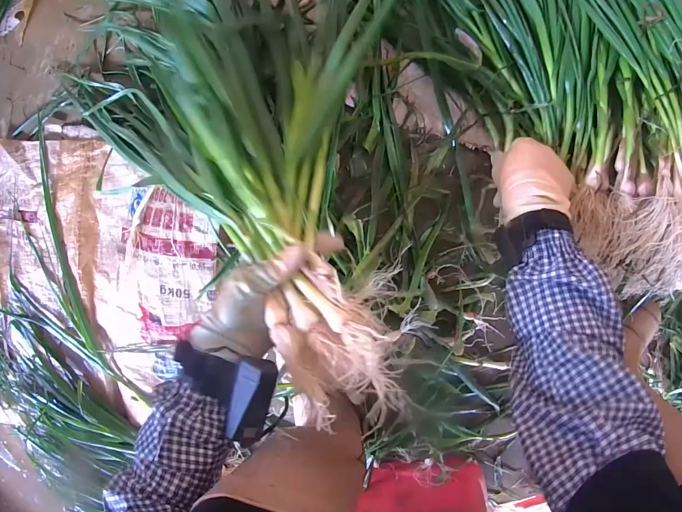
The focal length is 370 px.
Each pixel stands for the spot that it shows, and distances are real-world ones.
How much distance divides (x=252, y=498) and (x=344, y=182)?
1.180 ft

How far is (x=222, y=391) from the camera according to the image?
11.07 inches

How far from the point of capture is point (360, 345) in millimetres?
255

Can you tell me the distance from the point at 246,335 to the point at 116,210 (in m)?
0.347

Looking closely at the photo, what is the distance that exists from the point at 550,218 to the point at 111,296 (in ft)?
1.839

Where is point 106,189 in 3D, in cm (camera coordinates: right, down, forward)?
(-35.5, -10.4, 45.6)

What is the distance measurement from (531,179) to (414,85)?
20.3 centimetres

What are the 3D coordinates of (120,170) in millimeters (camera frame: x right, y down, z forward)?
(-325, -127, 448)

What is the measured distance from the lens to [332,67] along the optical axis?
33.8 centimetres

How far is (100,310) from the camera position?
1.563 feet

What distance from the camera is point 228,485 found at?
21.5cm

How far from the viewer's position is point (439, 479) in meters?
0.464

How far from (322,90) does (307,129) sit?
0.154 feet

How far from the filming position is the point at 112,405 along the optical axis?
0.518 meters

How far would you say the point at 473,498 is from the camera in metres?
0.423

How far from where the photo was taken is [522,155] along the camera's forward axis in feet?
1.061

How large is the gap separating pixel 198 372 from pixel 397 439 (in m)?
0.297

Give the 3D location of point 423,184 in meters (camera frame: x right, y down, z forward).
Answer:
(0.097, -0.087, 0.428)
